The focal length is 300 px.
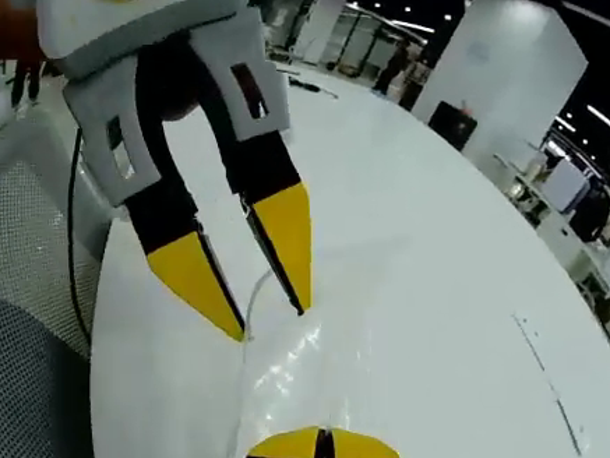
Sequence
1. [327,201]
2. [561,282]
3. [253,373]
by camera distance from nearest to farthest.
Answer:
[253,373] < [327,201] < [561,282]

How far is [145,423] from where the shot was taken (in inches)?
5.96

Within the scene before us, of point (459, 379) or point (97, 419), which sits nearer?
point (97, 419)

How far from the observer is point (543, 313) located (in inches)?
17.62

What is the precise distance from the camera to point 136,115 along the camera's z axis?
0.287ft

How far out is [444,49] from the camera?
2.42m

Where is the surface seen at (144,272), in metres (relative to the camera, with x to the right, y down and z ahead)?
(-0.152, 0.035, 0.249)

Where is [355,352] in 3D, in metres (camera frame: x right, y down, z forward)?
(0.047, 0.114, 0.255)

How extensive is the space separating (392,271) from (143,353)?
30.1 cm

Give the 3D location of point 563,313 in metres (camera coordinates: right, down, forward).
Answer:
(0.626, 0.169, 0.492)

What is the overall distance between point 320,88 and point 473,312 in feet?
3.38

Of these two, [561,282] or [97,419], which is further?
[561,282]

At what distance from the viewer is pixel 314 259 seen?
336mm

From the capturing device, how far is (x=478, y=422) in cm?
22.5

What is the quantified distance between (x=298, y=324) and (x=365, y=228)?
205 millimetres

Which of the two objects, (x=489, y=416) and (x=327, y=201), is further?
(x=327, y=201)

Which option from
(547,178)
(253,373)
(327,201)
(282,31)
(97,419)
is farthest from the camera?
(282,31)

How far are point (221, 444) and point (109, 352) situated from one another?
113mm

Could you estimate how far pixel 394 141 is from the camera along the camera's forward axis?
0.85m

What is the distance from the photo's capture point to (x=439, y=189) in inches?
26.76

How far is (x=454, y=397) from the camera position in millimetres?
244

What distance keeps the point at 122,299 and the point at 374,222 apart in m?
0.35

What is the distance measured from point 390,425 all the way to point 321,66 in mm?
6082
